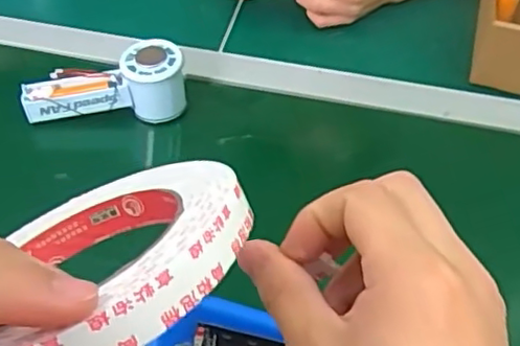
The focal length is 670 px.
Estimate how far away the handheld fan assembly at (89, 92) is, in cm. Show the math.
Endpoints: (20, 85), (184, 85)
Real size ≈ 15.2 cm
Size in pixels = 184 − 20 = 164 px
Depth = focal length × real size / size in pixels = 670 × 15.2 / 164 = 62.1 cm
